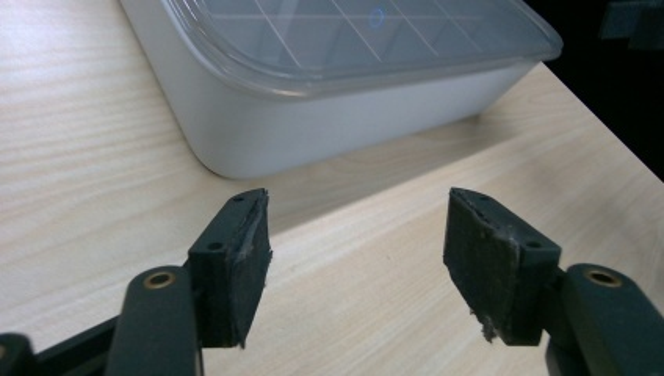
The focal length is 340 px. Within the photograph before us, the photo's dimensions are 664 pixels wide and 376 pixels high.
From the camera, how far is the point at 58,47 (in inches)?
7.98

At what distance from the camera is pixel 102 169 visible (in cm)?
17.4

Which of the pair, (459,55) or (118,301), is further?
(459,55)

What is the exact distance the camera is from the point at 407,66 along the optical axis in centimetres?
18.2

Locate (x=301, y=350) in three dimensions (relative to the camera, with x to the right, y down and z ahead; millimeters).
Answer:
(-14, 80, 165)

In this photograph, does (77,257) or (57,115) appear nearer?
(77,257)

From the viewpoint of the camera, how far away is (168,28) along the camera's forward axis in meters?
0.163

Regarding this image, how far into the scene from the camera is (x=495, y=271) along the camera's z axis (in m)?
0.076

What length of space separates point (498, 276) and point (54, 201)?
0.612 ft

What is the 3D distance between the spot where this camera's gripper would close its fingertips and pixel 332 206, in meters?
0.108

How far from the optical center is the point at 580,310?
5.8cm

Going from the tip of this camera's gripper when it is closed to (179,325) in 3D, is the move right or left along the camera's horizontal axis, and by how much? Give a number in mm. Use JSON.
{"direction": "left", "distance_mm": 35}

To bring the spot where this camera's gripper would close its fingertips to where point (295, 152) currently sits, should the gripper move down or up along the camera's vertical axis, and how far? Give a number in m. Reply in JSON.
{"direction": "up", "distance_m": 0.027}

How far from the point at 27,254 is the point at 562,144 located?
1.594 feet

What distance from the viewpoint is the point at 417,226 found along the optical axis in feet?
0.793

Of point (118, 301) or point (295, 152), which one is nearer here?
point (118, 301)

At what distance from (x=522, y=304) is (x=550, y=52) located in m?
0.271

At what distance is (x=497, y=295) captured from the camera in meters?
0.075

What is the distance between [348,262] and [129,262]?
0.376 feet

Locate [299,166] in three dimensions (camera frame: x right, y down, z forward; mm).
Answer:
(-20, -13, 221)

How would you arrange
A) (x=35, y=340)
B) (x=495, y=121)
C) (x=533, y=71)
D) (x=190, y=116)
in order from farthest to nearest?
(x=533, y=71)
(x=495, y=121)
(x=190, y=116)
(x=35, y=340)

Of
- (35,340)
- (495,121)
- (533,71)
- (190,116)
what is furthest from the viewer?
(533,71)

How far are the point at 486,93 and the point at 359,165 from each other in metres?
0.130

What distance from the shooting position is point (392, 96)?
0.197m

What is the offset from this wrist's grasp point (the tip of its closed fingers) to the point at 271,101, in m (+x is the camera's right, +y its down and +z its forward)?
(-0.035, -0.043, 0.029)

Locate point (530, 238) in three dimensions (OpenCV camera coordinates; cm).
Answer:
(4.2, 1.1, 7.1)

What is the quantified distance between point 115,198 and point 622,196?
0.501 metres
